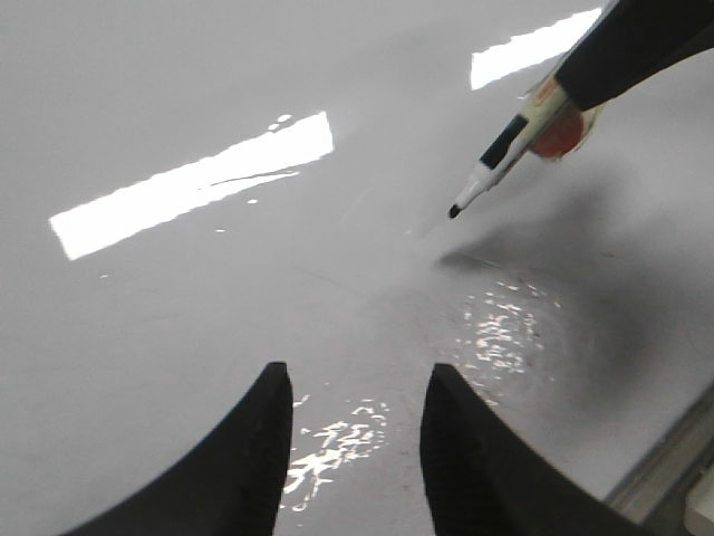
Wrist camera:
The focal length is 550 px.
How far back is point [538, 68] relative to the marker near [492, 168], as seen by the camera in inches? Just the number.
4.9
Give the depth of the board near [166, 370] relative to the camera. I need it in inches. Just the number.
9.1
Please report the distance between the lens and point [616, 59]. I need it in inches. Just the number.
8.9
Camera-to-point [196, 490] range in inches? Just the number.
2.7
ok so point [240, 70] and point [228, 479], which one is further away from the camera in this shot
point [240, 70]
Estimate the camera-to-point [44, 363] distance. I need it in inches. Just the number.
8.6
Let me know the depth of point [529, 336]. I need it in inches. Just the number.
11.5
